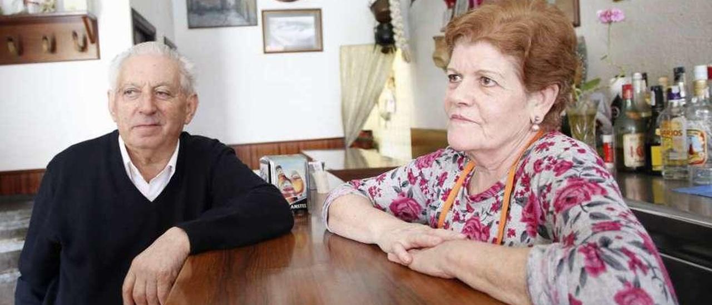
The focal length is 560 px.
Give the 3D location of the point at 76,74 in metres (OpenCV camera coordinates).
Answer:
(-2.01, -0.56, 4.05)

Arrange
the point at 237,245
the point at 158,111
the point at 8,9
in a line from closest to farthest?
1. the point at 237,245
2. the point at 158,111
3. the point at 8,9

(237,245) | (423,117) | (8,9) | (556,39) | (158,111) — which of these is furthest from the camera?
(423,117)

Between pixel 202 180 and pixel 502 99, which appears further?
pixel 202 180

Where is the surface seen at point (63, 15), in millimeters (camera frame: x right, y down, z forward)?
(-1948, -912, 3742)

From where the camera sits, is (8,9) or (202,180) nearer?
(202,180)

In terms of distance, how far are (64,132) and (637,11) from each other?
377 centimetres

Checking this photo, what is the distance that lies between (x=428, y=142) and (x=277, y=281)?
4.55 metres

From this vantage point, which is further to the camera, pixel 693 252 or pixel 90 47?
pixel 90 47

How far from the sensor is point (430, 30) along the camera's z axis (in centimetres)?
562

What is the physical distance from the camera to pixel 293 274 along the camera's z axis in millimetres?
1051

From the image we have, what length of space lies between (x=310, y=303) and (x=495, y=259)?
297mm

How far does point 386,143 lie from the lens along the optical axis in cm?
796

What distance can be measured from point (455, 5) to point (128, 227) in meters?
3.39

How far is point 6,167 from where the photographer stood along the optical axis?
160 inches

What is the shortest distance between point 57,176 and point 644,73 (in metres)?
2.07

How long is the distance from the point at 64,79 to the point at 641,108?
147 inches

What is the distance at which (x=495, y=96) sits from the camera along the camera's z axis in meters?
1.15

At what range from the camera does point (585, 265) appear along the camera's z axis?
0.76 meters

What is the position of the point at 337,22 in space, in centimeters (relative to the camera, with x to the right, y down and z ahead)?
(-21, -153, 664)

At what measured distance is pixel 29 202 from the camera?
365cm

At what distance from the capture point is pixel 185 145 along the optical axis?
1.72 meters

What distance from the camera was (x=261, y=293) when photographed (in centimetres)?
95
